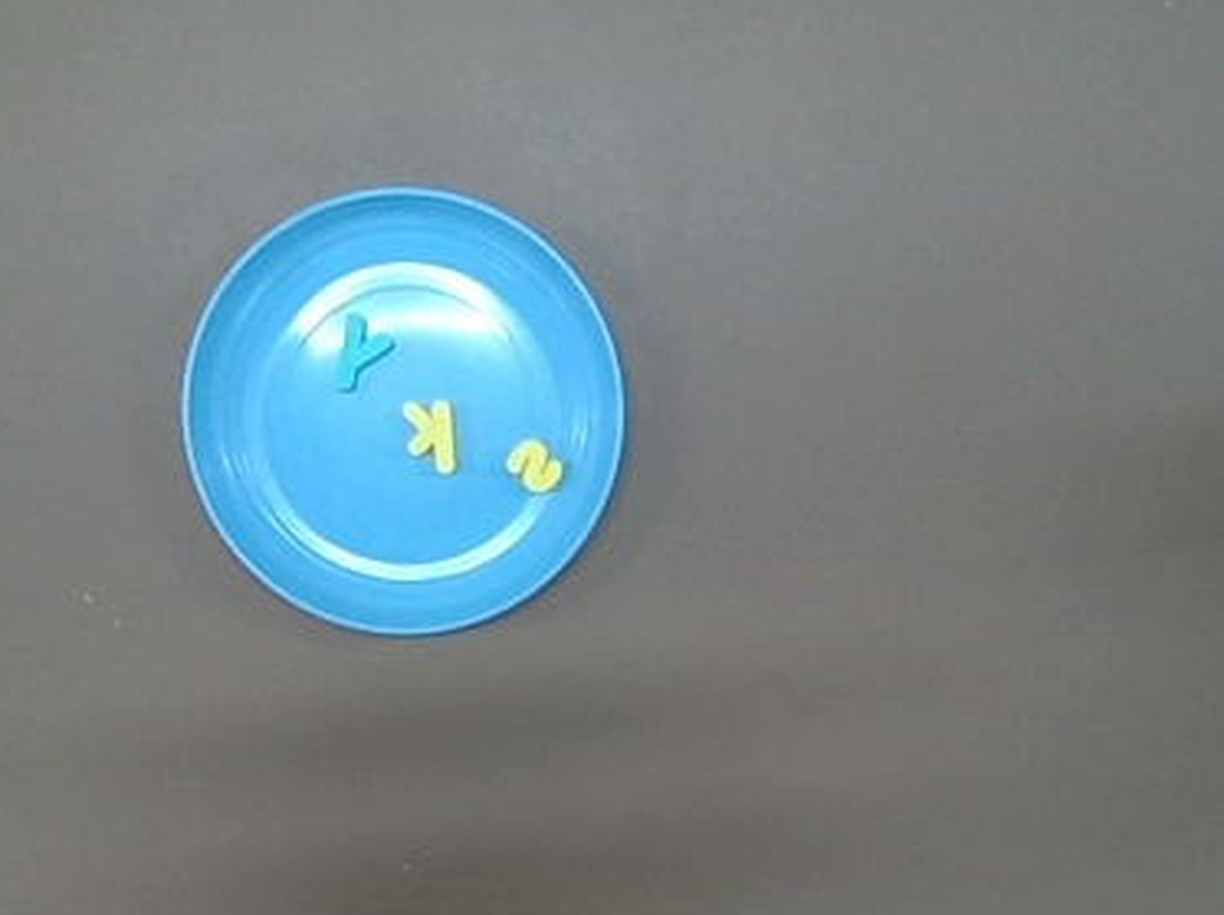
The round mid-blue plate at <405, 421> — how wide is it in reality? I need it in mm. roughly 197 mm
